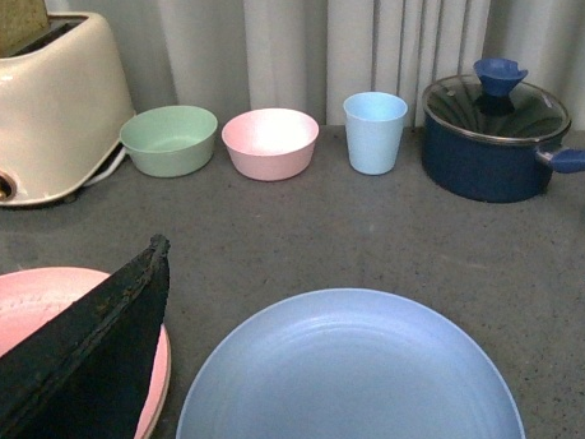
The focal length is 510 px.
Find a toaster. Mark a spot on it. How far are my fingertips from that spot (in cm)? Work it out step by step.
Where the fingertips would meet: at (374, 260), depth ≈ 10.0 cm
Toaster: at (29, 120), depth ≈ 49.8 cm
Forward = object depth - fingertip depth = 49.8 - 10.0 = 39.8 cm
Right of the fingertips ≈ -30.9 cm
Down from the fingertips ≈ -4.8 cm
Total distance = sqrt(forward^2 + right^2 + down^2) = sqrt(39.8^2 + (-30.9)^2 + (-4.8)^2) = 50.6 cm
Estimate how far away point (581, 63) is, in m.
0.69
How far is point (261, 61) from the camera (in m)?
0.66
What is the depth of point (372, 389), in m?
0.37
